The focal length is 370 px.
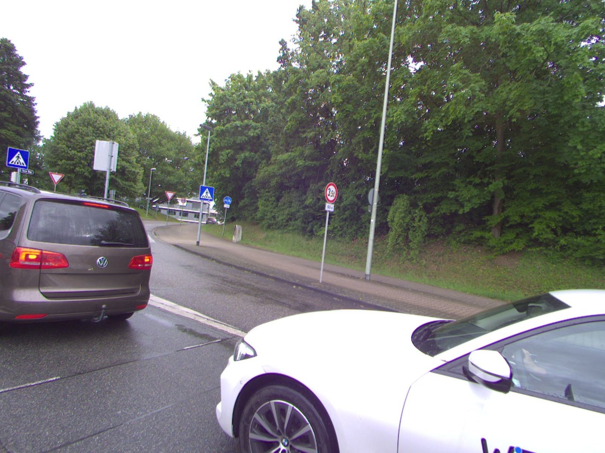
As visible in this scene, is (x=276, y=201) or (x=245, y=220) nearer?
(x=276, y=201)

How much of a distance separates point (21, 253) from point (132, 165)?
57.2 m

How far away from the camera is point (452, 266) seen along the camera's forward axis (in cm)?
1577

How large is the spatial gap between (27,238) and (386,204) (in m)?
17.9

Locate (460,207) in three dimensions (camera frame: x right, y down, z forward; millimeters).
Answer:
(6834, -810, 16040)

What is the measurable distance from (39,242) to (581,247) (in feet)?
54.9

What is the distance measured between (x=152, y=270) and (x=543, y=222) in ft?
48.3

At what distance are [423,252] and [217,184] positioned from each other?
2082 centimetres

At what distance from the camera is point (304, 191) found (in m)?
24.7

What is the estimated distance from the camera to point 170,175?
7383 cm

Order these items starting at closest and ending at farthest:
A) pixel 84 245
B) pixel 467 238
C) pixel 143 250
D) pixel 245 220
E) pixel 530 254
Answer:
pixel 84 245 < pixel 143 250 < pixel 530 254 < pixel 467 238 < pixel 245 220

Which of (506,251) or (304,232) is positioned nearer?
(506,251)

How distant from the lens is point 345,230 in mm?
20965

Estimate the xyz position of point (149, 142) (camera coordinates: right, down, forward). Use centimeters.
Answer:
(-2875, -1512, 7113)

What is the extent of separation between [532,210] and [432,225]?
4.21m

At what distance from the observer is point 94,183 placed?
52.3 meters

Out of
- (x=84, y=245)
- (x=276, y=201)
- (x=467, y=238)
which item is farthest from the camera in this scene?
(x=276, y=201)

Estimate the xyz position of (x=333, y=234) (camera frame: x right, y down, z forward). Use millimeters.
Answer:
(1776, 472, 21322)

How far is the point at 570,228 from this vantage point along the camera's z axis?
576 inches

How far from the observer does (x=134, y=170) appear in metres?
54.7

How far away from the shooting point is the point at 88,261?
4.12 metres

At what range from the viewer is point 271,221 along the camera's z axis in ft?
89.7
